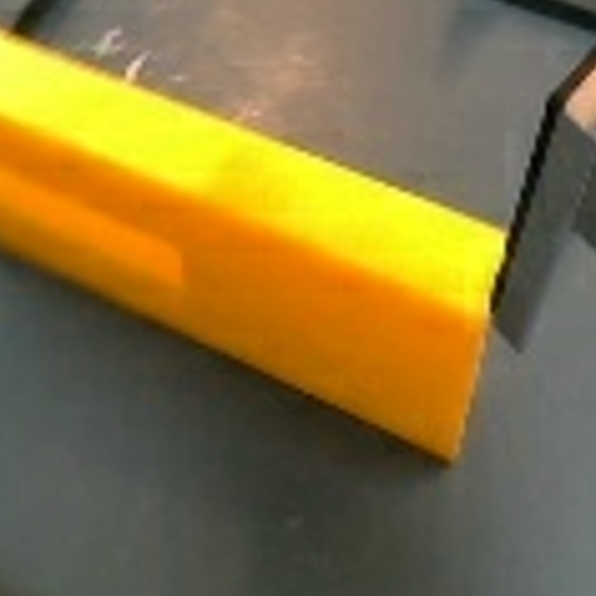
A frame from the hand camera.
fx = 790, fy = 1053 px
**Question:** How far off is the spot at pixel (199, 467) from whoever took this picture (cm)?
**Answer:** 20.9 cm

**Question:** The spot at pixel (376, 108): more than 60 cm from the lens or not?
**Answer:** nope

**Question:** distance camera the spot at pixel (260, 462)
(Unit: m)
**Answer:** 0.209 m

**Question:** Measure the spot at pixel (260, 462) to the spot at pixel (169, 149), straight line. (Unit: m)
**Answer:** 0.066 m

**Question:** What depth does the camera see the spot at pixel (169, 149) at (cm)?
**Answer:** 18.6 cm

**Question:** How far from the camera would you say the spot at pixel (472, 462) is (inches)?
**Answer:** 8.2 in

